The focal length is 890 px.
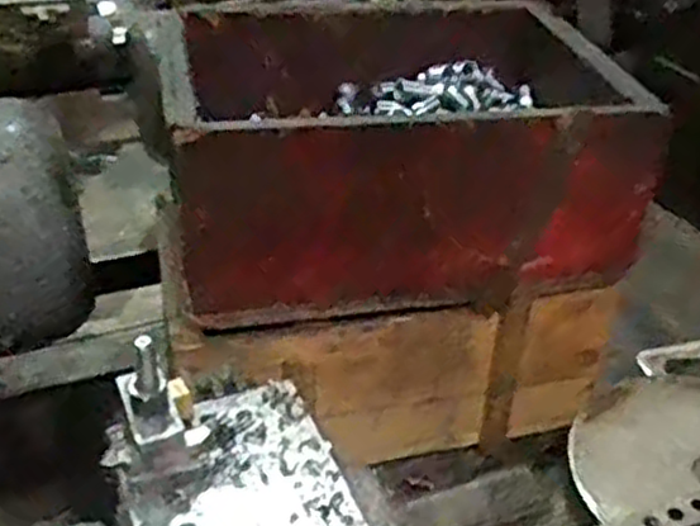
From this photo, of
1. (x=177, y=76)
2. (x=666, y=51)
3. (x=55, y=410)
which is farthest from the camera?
(x=666, y=51)

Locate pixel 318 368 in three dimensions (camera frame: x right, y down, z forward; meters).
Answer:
(-0.024, 0.080, 0.676)

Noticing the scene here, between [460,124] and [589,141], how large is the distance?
0.123 metres

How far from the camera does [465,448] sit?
77.7cm

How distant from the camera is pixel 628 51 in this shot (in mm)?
2713

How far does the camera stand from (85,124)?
1.237 meters

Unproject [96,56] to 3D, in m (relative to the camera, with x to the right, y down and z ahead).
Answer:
(-0.340, -0.277, 1.195)

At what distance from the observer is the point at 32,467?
40.24 inches

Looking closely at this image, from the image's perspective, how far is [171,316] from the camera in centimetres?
64.0

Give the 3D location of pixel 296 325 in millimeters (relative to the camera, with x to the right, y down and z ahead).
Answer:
(-39, 46, 656)

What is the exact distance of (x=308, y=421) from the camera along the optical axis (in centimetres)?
52.5

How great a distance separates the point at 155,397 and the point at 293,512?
9.4 cm

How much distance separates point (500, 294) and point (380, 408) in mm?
139

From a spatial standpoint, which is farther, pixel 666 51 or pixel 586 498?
pixel 666 51

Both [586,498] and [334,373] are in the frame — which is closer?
[586,498]

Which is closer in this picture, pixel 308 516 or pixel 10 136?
pixel 308 516

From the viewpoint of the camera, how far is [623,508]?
54.1 centimetres

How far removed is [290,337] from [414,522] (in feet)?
0.545

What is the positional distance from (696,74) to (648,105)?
2.192 meters

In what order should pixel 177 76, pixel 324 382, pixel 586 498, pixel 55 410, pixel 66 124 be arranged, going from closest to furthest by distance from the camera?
pixel 586 498, pixel 177 76, pixel 324 382, pixel 55 410, pixel 66 124

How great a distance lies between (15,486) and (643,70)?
2341mm

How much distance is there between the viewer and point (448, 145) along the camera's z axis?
0.600 meters

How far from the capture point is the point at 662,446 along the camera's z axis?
602mm
